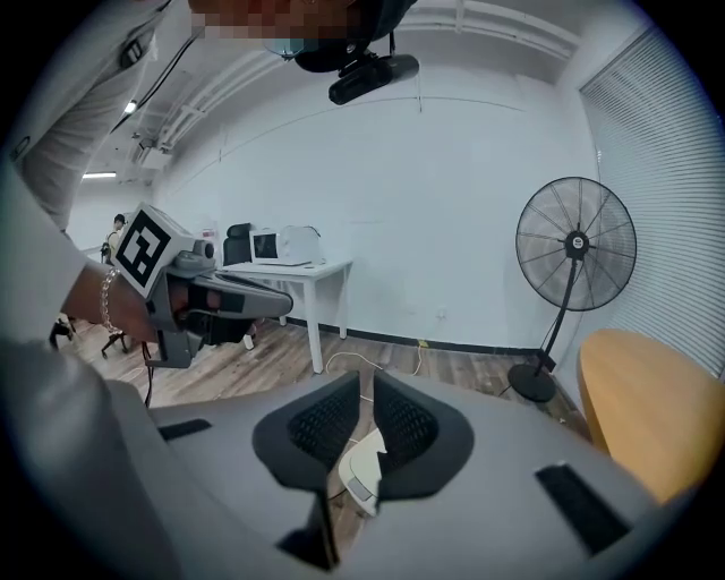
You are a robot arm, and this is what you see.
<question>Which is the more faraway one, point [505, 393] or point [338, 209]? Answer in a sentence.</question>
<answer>Between point [505, 393] and point [338, 209], the more distant from the lens is point [338, 209].</answer>
